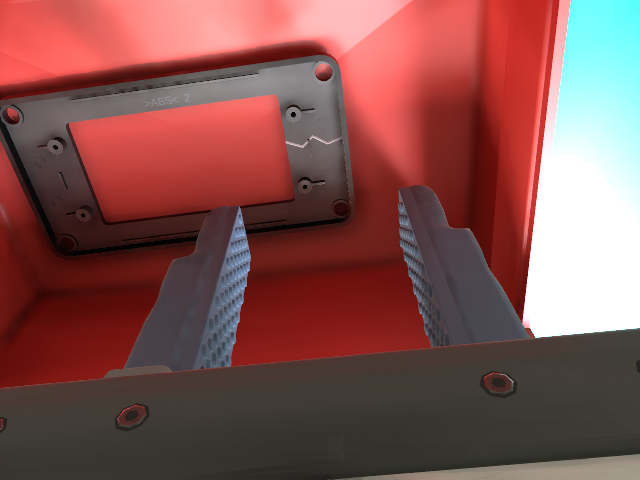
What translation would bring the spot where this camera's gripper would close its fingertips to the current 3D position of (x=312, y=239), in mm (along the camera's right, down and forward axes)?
(-4, 5, 89)

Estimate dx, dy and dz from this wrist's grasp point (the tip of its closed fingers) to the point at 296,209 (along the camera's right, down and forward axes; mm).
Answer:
(-12, -9, 77)

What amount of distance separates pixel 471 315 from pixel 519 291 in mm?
105

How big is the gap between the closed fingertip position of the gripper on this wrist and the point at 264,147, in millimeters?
79

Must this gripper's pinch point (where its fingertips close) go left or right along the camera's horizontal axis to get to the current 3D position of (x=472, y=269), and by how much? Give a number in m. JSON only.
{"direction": "right", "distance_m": 0.033}

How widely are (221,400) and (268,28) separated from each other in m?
0.170

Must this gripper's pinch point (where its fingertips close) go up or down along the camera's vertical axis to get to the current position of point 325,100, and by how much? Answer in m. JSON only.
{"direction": "up", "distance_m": 0.053}

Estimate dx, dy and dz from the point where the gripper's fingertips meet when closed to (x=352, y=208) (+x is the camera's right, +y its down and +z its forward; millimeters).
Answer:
(14, -9, 72)

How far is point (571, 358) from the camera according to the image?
0.072m

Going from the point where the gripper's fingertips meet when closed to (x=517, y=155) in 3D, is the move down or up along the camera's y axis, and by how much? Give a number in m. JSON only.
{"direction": "up", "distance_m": 0.025}

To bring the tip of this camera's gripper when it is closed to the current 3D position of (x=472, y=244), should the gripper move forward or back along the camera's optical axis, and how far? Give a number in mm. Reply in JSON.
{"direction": "back", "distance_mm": 40}

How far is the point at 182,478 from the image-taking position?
0.062 metres

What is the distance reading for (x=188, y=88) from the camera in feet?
0.698

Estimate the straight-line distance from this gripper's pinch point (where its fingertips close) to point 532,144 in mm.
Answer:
73

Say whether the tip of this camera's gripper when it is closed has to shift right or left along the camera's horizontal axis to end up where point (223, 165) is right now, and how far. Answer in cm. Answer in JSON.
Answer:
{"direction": "left", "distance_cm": 4.4}

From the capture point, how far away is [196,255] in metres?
0.134

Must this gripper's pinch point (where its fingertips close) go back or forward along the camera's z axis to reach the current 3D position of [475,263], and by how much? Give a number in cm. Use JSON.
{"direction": "back", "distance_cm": 4.7}

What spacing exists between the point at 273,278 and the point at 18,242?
0.410 feet

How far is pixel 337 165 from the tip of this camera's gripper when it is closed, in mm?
73

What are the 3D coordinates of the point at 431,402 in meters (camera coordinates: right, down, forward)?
(0.015, 0.021, 0.068)
